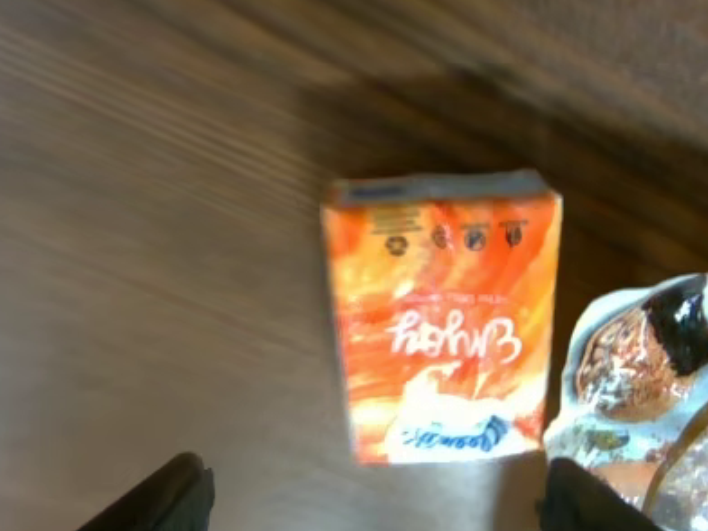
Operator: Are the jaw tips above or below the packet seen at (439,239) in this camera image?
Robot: below
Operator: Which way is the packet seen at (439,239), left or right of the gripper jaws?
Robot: right
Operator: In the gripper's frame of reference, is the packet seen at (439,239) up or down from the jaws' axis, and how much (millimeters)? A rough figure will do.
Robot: up by 25 millimetres
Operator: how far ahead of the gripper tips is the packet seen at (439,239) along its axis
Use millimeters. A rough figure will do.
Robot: 46 millimetres
